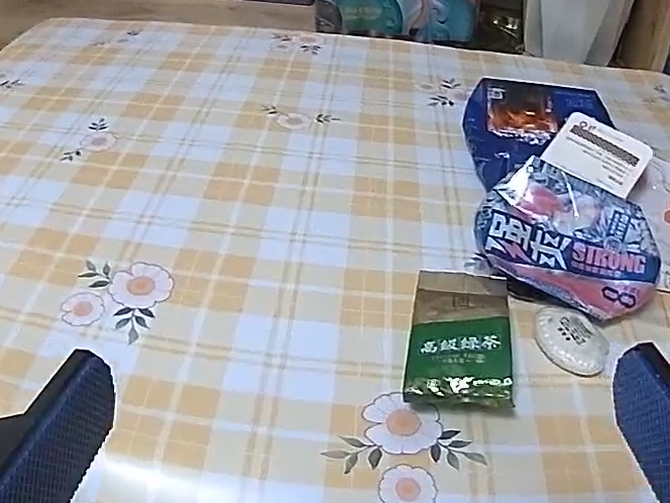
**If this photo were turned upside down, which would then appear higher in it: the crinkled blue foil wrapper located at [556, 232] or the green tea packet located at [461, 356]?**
the green tea packet

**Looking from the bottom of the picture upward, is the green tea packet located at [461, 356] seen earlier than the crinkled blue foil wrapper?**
yes

